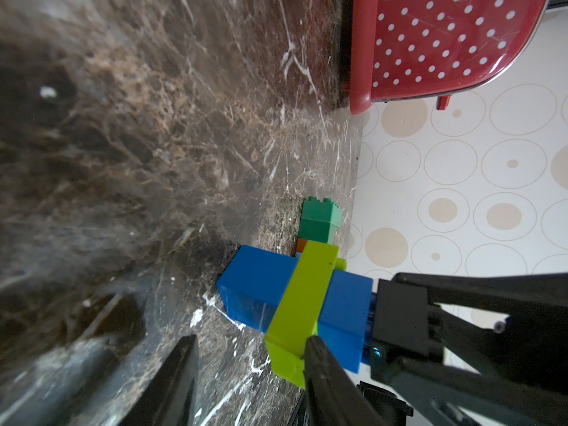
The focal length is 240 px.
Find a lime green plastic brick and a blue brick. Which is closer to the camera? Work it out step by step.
Lime green plastic brick: at (296, 318), depth ≈ 10.9 cm
Blue brick: at (253, 281), depth ≈ 13.0 cm
Comparison: 10.9 < 13.0
Answer: lime green plastic brick
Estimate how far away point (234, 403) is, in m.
0.175
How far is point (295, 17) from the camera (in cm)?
18.6
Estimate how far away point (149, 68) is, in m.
0.085
